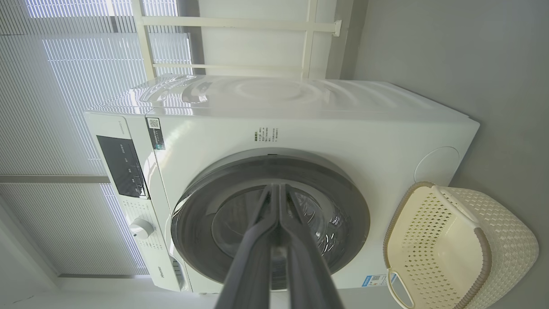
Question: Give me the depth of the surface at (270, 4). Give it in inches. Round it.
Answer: 46in.

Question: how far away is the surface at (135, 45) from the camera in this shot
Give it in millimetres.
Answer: 1260mm.

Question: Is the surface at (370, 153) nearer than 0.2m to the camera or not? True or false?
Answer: False.

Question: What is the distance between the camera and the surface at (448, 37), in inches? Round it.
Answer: 24in.

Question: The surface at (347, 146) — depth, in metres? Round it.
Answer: 0.47m.

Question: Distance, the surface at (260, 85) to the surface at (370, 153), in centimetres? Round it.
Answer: 42cm.

